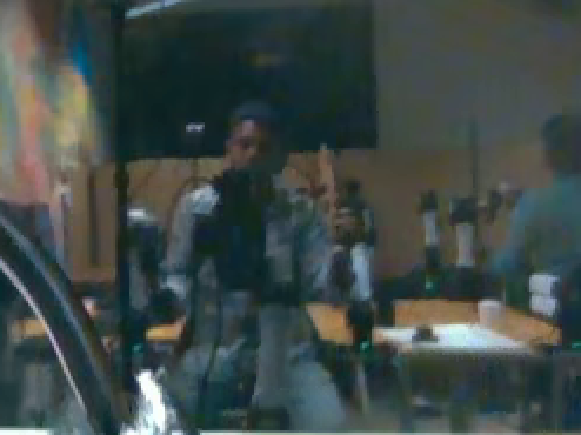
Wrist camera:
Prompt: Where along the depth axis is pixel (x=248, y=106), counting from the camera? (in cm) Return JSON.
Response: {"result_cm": 60.6}

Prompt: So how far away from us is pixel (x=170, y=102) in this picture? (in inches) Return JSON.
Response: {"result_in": 23.6}

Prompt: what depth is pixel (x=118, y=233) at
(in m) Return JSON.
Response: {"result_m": 0.601}

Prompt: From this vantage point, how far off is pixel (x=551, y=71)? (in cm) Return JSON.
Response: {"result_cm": 63.1}

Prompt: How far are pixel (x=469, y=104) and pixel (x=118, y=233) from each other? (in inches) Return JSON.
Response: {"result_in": 11.3}

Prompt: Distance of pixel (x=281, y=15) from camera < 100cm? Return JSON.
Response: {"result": true}

